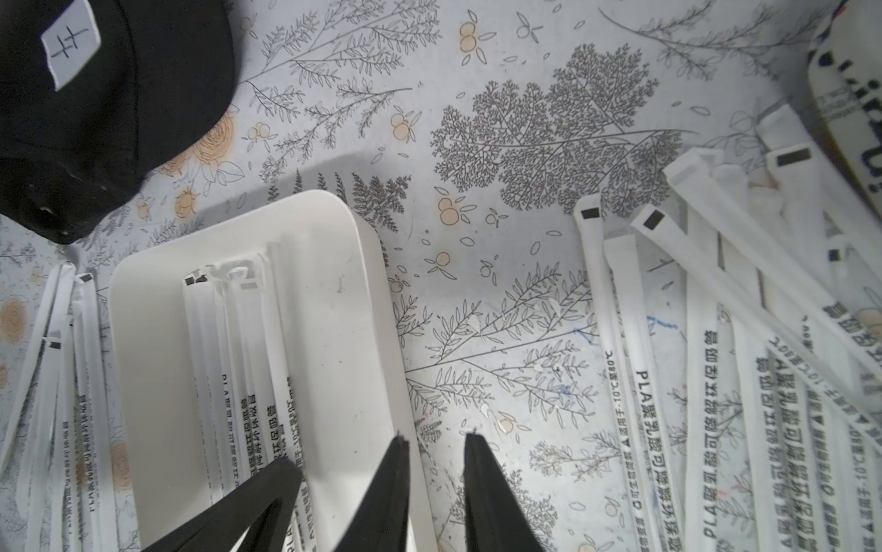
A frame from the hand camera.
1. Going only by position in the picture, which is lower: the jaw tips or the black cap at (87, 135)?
the jaw tips
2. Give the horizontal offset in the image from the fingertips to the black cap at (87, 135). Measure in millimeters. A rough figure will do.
left 241
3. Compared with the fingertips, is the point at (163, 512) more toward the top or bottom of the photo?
bottom
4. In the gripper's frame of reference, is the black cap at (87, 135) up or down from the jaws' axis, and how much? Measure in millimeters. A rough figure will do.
up 74
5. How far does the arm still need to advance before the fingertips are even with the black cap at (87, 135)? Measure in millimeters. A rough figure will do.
165
